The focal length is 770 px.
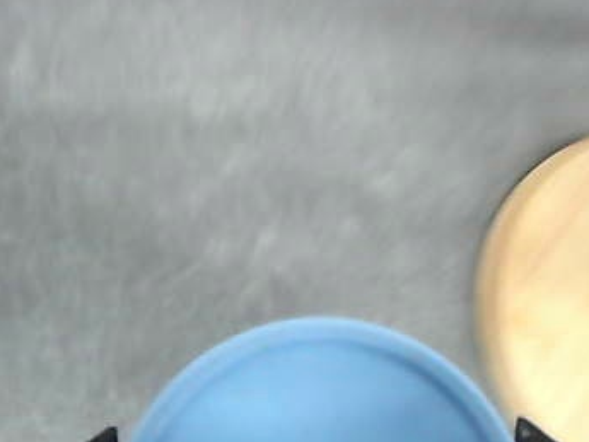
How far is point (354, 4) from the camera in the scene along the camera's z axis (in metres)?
0.33

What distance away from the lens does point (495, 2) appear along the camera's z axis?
0.34 metres

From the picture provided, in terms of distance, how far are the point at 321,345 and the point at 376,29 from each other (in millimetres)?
245

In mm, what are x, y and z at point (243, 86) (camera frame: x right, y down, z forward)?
(-20, -54, 313)

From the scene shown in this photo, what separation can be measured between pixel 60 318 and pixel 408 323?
0.13m

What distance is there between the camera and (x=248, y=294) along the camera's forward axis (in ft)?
0.97

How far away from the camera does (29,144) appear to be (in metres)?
0.29

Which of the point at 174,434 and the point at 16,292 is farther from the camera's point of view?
the point at 16,292

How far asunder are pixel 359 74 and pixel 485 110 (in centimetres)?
5.6

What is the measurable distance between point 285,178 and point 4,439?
0.459ft

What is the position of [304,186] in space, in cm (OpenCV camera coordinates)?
(0.4, -1.4, 30.8)

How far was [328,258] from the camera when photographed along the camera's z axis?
30.4 cm

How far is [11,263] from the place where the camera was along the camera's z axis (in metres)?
0.28

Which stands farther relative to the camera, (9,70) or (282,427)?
(9,70)

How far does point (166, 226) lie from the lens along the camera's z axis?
0.969 feet

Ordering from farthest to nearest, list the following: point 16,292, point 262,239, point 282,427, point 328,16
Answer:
point 328,16 → point 262,239 → point 16,292 → point 282,427

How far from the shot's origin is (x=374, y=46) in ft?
1.07

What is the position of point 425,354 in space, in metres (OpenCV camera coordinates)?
(0.018, 0.018, 0.106)

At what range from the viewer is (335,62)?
32.2 centimetres

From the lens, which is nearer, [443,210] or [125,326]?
[125,326]

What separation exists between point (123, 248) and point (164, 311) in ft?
0.09

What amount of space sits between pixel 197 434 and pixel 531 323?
0.735 ft

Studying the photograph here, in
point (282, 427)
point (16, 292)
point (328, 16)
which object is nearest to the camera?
point (282, 427)
